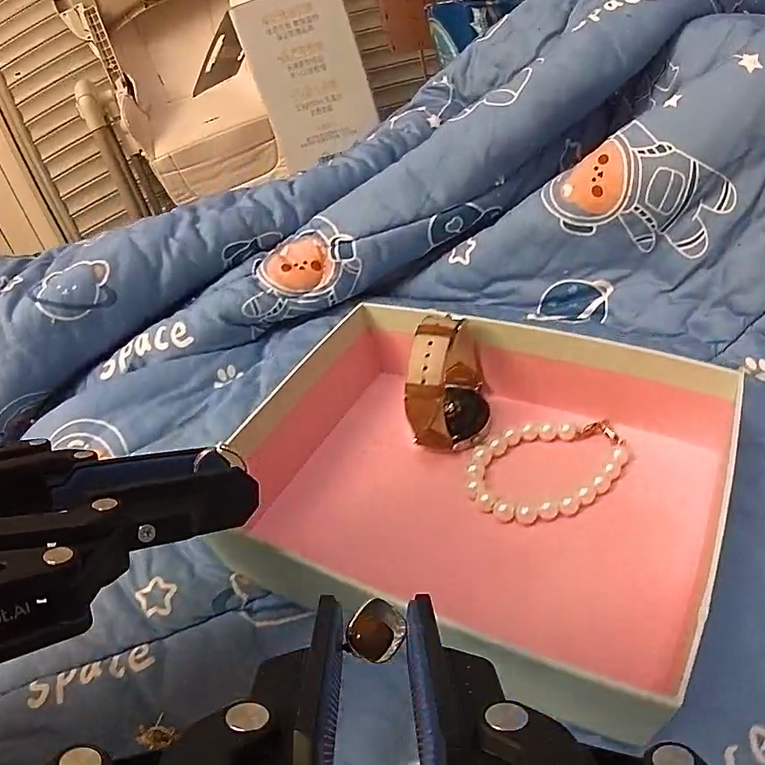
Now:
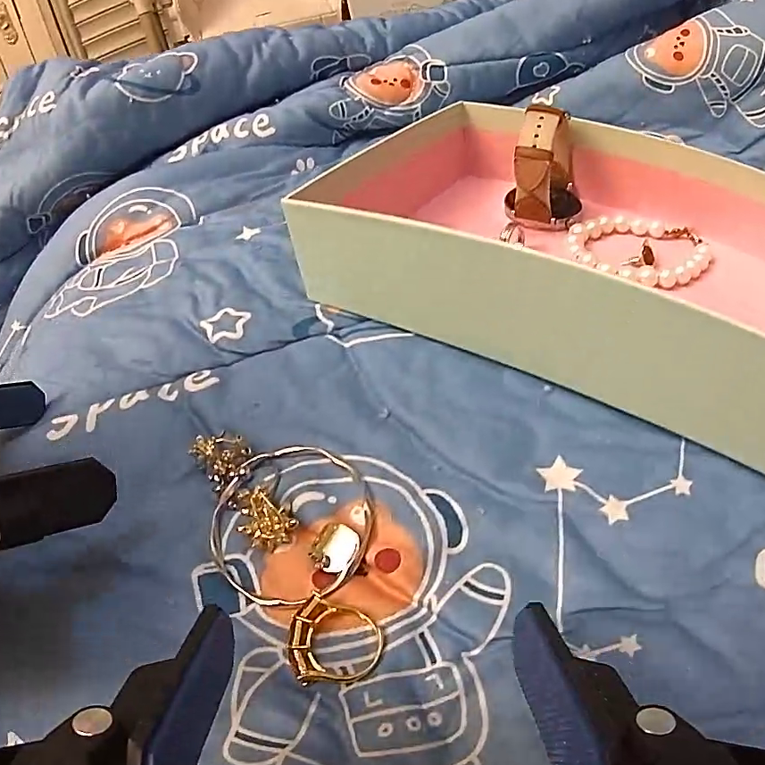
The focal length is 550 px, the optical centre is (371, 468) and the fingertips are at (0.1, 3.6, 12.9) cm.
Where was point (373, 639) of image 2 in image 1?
out of view
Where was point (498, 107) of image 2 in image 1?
[402, 306]
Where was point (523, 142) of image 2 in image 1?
[412, 377]
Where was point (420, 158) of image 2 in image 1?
[326, 379]
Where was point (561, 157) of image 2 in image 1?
[467, 360]
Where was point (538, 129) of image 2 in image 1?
[427, 359]
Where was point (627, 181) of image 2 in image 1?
[537, 377]
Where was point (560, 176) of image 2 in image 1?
[466, 382]
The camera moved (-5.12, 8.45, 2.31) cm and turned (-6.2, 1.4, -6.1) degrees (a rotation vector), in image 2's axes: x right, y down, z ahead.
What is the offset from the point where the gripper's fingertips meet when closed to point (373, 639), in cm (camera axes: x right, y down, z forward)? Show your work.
Match in image 1: out of view, so can't triangulate
Depth ~ 13.8 cm
Right of the camera = (x - centre x) * depth / focal length = (373 - 371) * 13.8 / 550 = 0.1 cm
Down from the camera = (y - centre y) * depth / focal length = (639 - 468) * 13.8 / 550 = 4.3 cm
From the fingertips = (right, down, depth) - fingertips = (0.1, 4.3, 13.8) - (0.1, 3.6, 12.9) = (0.0, 0.7, 0.9) cm
Would closing now pinch that exact spot? maybe
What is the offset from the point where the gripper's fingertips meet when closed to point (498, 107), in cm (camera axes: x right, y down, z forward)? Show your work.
Match in image 1: (402, 306)
Lens distortion: too large to triangulate
Depth ~ 24.5 cm
Right of the camera ~ 6.9 cm
Down from the camera ~ -19.5 cm
From the fingertips = (right, down, depth) - fingertips = (6.9, -19.5, 24.5) - (0.1, 3.6, 12.9) = (6.8, -23.1, 11.6) cm
Would closing now pinch that exact spot? no
